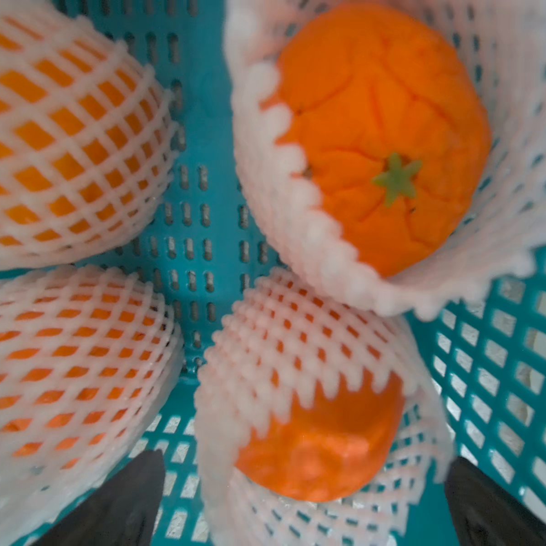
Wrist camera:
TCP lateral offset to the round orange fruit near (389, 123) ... Right: 1.8 centimeters
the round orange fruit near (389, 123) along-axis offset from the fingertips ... 1.3 centimeters
